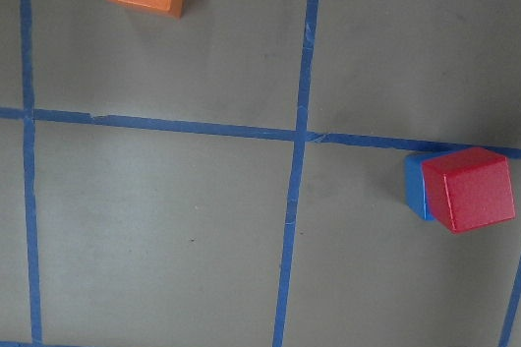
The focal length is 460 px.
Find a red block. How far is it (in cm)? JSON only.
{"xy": [467, 182], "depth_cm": 33.6}
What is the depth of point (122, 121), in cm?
41.2
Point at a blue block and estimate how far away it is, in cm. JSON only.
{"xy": [415, 181], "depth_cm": 40.3}
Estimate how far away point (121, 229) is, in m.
0.438
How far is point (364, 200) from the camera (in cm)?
43.6
